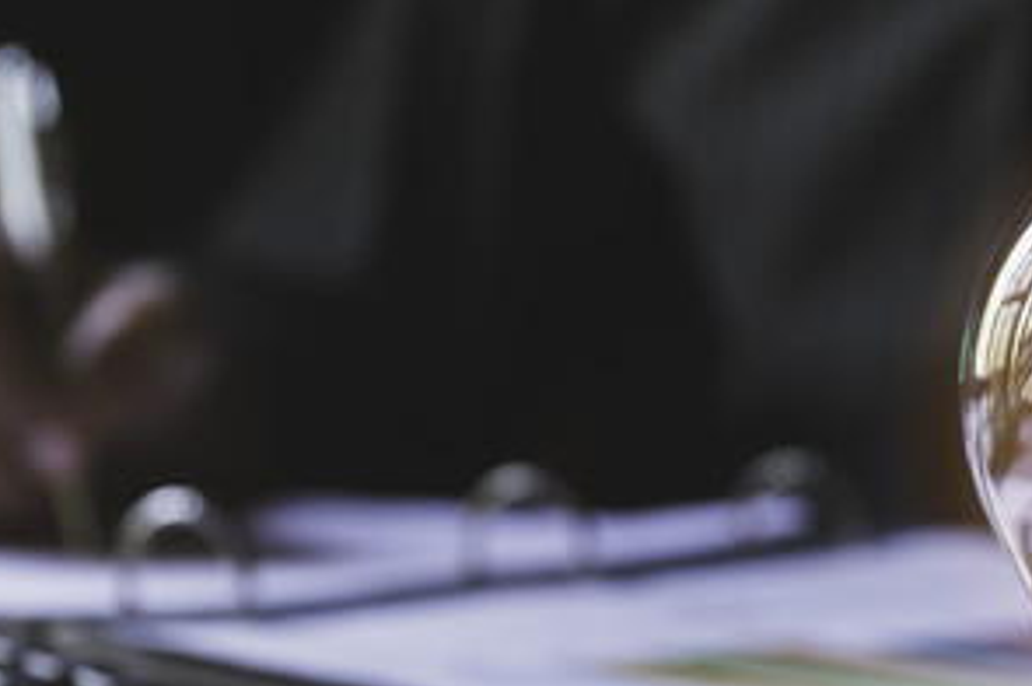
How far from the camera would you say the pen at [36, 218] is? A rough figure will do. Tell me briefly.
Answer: About 37 in.
